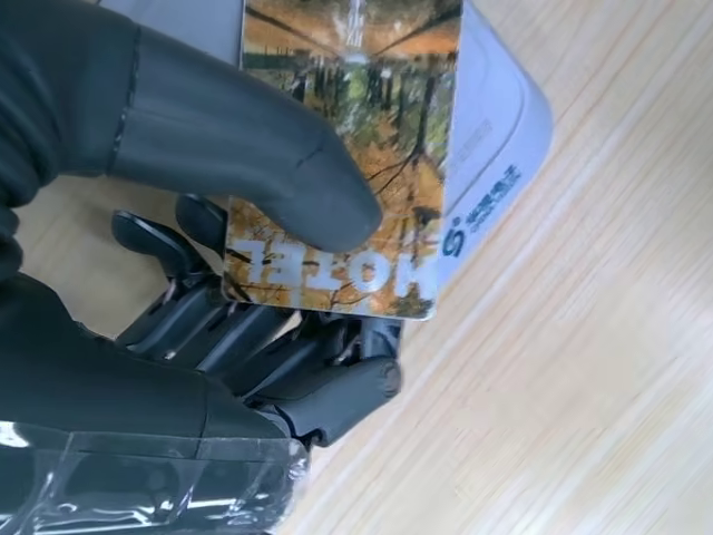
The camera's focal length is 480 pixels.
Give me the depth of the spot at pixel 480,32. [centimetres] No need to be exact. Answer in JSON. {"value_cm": 13}
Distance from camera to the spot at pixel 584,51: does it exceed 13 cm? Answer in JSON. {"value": true}
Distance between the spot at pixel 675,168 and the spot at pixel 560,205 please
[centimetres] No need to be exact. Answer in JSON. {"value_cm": 5}
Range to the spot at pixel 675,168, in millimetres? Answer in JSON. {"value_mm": 184}
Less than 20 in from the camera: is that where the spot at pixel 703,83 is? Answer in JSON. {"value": true}
